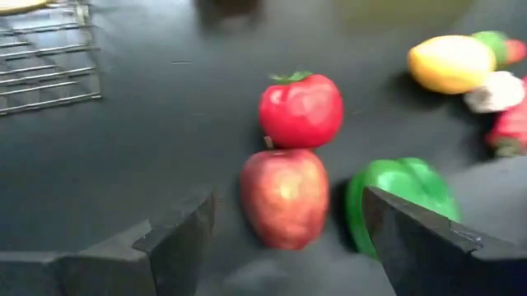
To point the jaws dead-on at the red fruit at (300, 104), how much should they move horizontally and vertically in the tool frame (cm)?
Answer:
right by 2 cm, up by 2 cm
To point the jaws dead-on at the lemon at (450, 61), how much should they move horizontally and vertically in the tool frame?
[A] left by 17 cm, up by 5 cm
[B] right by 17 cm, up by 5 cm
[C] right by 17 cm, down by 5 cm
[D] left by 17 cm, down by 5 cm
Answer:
B
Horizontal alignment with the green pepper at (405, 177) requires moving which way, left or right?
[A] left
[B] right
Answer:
B
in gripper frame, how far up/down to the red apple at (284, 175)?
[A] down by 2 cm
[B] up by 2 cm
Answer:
A
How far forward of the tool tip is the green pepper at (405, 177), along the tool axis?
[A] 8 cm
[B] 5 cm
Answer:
A
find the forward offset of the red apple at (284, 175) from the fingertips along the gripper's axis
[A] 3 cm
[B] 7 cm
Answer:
B
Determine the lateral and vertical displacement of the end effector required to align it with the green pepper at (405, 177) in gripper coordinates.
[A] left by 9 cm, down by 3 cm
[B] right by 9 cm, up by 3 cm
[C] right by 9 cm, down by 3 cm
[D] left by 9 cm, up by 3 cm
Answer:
C
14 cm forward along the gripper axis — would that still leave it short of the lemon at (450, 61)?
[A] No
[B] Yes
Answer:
B
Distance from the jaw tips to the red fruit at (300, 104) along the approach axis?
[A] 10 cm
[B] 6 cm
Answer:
A
